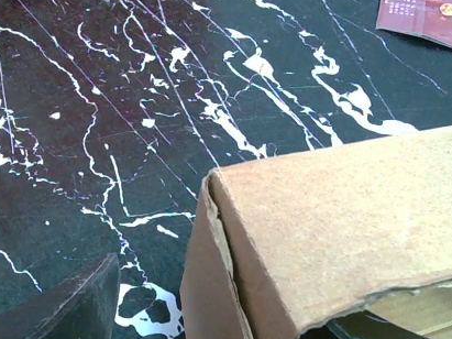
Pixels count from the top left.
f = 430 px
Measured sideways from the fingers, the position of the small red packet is 16 cm to the right.
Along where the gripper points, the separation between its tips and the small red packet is 21 cm.
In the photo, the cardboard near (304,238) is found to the right of the gripper.
